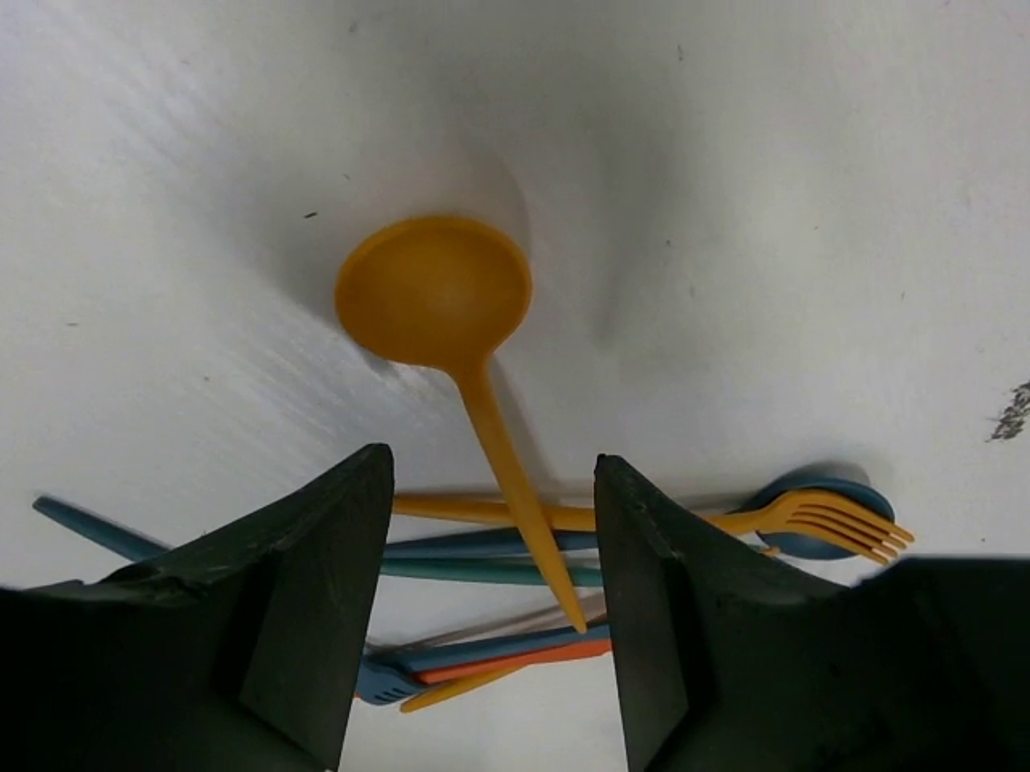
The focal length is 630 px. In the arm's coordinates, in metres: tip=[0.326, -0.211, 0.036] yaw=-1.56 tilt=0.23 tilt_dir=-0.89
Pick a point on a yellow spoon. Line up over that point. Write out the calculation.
Yellow spoon: pixel (436, 293)
Spot straight below the gripper: (479, 411)
Gap right in the picture ≈ -0.009 m
Gap up in the picture ≈ 0.036 m
Picture right, in the arm's axes = (cos(yaw), sin(yaw)) = (cos(-1.56), sin(-1.56)) = (0.011, -1.000)
Picture up, in the arm's axes = (-sin(yaw), cos(yaw)) = (1.000, 0.011)
Move = gap right · picture right + gap up · picture up = -0.009 · (0.011, -1.000) + 0.036 · (1.000, 0.011) = (0.036, 0.009) m
Goal = tip + move = (0.326, -0.211) + (0.036, 0.009) = (0.362, -0.202) m
Length of the move = √(0.036² + 0.009²) = 0.037 m
Lined up before the move (within 0.02 m)? 0.037 ≥ 0.02, so no
